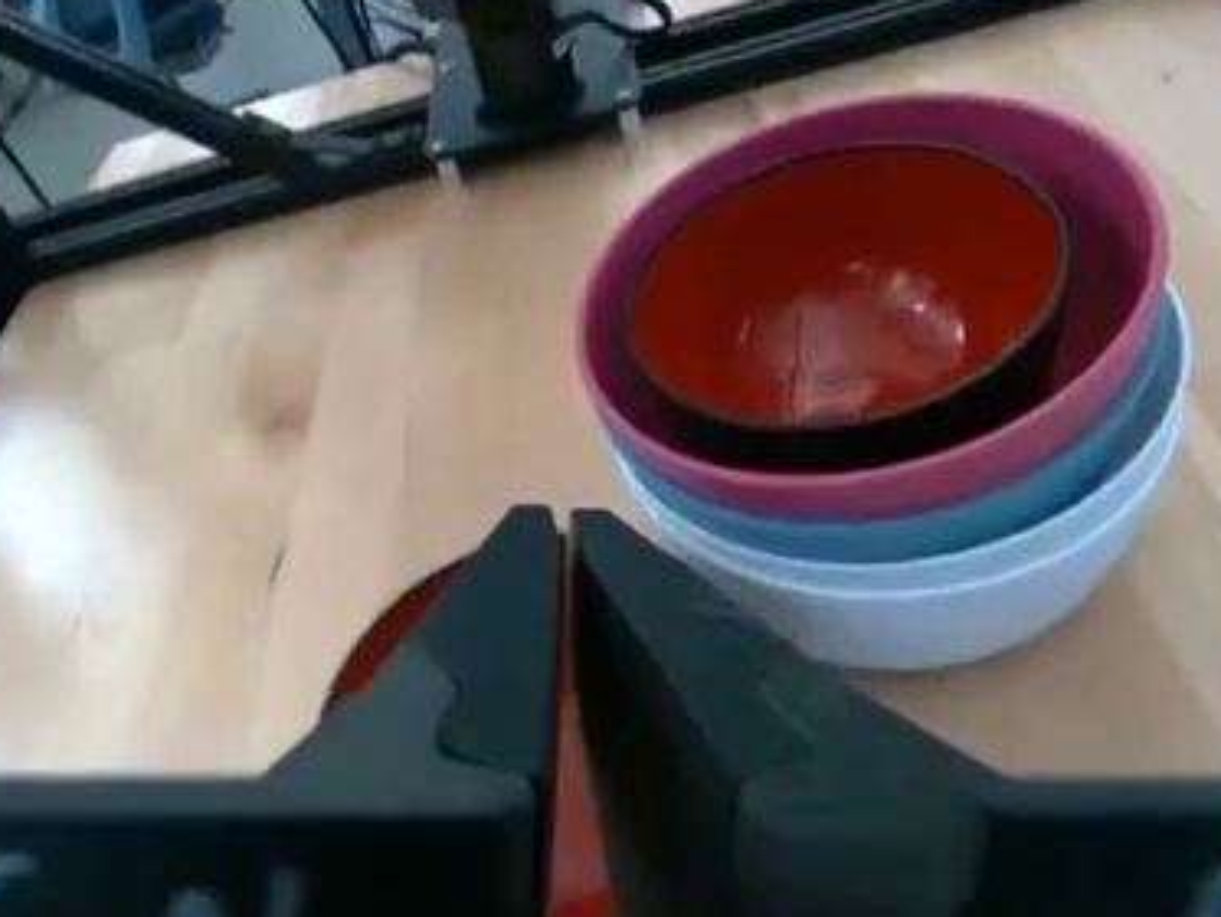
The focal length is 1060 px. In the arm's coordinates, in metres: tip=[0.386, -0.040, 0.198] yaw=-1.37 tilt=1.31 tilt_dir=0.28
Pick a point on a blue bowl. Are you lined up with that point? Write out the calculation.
Blue bowl: pixel (1065, 473)
Where the gripper would land if it went straight down: below the picture
Gap right in the picture ≈ 0.092 m
Gap up in the picture ≈ 0.103 m
Picture right, in the arm's axes = (cos(yaw), sin(yaw)) = (cos(-1.37), sin(-1.37)) = (0.199, -0.980)
Picture up, in the arm's axes = (-sin(yaw), cos(yaw)) = (0.980, 0.199)
Move = gap right × picture right + gap up × picture up = 0.092 × (0.199, -0.980) + 0.103 × (0.980, 0.199) = (0.119, -0.070) m
New position = tip + move = (0.386, -0.040) + (0.119, -0.070) = (0.505, -0.110) m
Distance to move = √(0.119² + (-0.070)²) = 0.138 m
Lined up (within 0.02 m)? 0.138 ≥ 0.02, so no
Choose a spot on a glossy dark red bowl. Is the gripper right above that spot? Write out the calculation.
Glossy dark red bowl: pixel (849, 302)
Where the gripper would land if it went straight down: below the picture
Gap right in the picture ≈ 0.072 m
Gap up in the picture ≈ 0.202 m
Picture right, in the arm's axes = (cos(yaw), sin(yaw)) = (cos(-1.37), sin(-1.37)) = (0.199, -0.980)
Picture up, in the arm's axes = (-sin(yaw), cos(yaw)) = (0.980, 0.199)
Move = gap right × picture right + gap up × picture up = 0.072 × (0.199, -0.980) + 0.202 × (0.980, 0.199) = (0.212, -0.030) m
New position = tip + move = (0.386, -0.040) + (0.212, -0.030) = (0.598, -0.070) m
Distance to move = √(0.212² + (-0.030)²) = 0.214 m
Lined up (within 0.02 m)? 0.214 ≥ 0.02, so no
